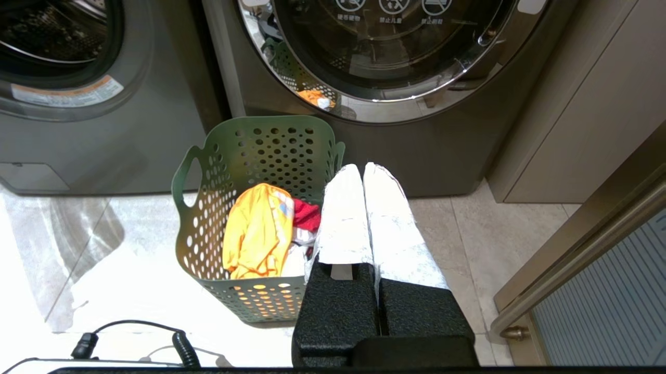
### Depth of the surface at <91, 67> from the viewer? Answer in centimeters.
68 centimeters, roughly.

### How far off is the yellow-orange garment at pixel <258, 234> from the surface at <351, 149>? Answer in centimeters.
roughly 29 centimeters

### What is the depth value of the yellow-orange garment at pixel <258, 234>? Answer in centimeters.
Its depth is about 72 centimeters.

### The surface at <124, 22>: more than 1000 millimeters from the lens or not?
No

